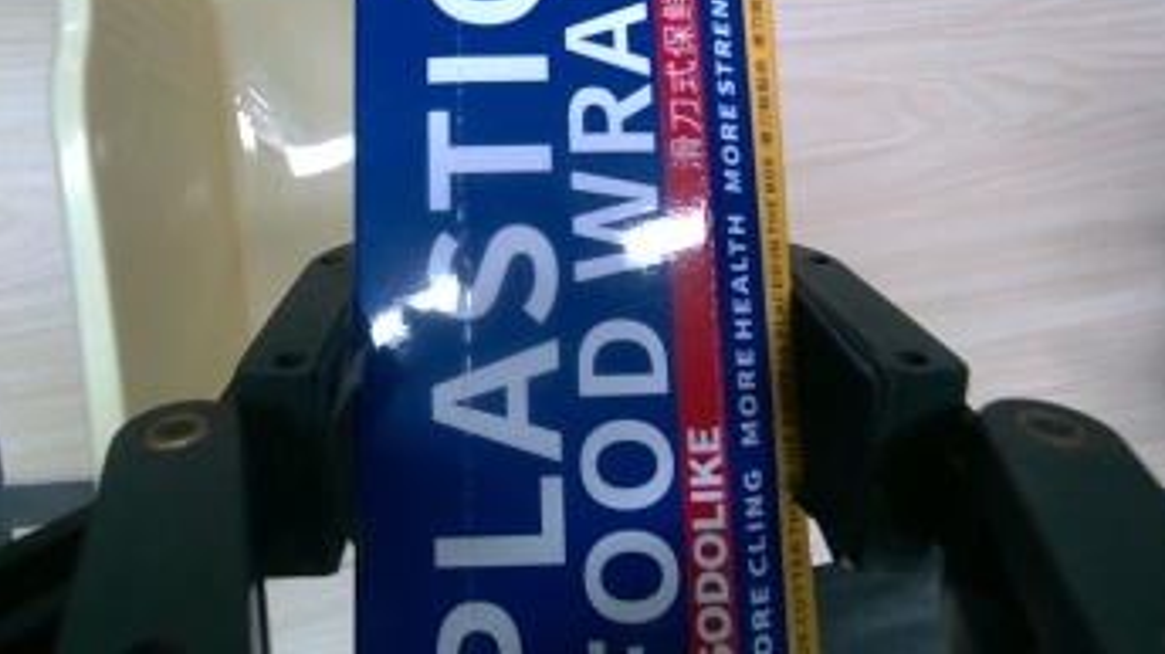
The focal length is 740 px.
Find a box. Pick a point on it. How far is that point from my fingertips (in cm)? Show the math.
Where the fingertips would meet: at (560, 296), depth ≈ 11.4 cm
Box: at (584, 526), depth ≈ 8.2 cm
Ahead = object depth - fingertip depth = 8.2 - 11.4 = -3.2 cm
Right of the fingertips ≈ 0.0 cm
Down from the fingertips ≈ 2.4 cm
Straight-line distance = √(ahead² + right² + down²) = √((-3.2)² + 0.0² + 2.4²) = 4.0 cm
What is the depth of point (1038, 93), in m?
0.43
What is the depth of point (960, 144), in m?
0.42
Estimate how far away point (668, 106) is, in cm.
9.1
